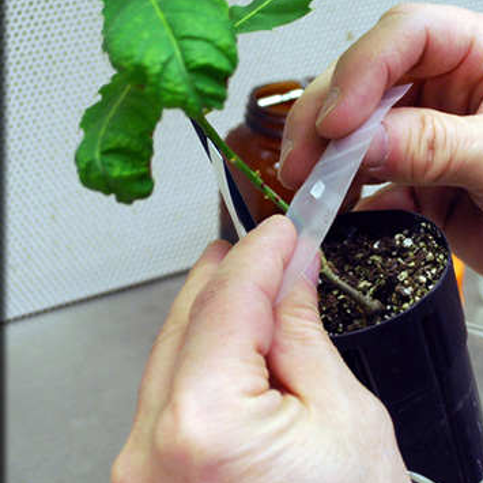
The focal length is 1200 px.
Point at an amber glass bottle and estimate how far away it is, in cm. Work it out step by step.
Position in the image: (264, 150)
Edges: (234, 241), (274, 82)
Size in pixels = √((274 − 234)² + (241 − 82)²) = 164 px
Physical size ≈ 8.5 cm
Depth = focal length × physical size ÷ size in pixels = 1200 × 8.5 ÷ 164 = 62.2 cm
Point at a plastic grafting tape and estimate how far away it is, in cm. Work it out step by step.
Position in the image: (329, 188)
Edges: (275, 302), (403, 85)
Size in pixels = √((403 − 275)² + (302 − 85)²) = 252 px
Physical size ≈ 9.3 cm
Depth = focal length × physical size ÷ size in pixels = 1200 × 9.3 ÷ 252 = 44.3 cm
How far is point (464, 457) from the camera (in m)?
0.466
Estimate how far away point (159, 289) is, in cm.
73.0
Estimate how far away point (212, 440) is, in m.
0.374
